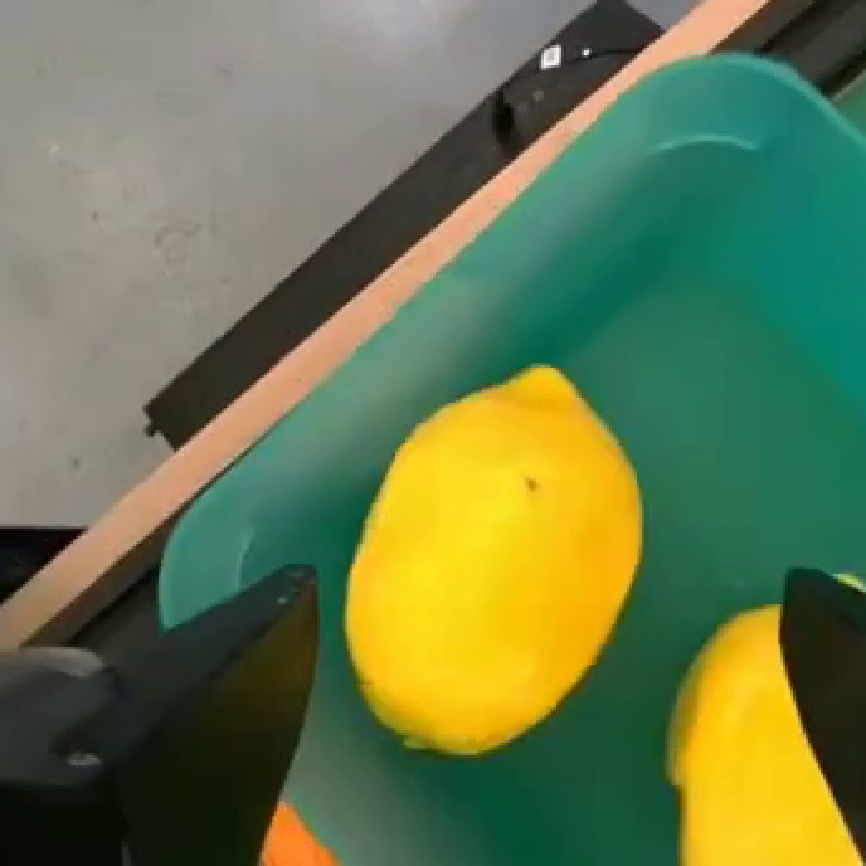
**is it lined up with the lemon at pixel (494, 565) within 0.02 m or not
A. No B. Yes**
B

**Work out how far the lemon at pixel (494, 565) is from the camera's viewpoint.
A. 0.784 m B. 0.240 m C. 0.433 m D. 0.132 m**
D

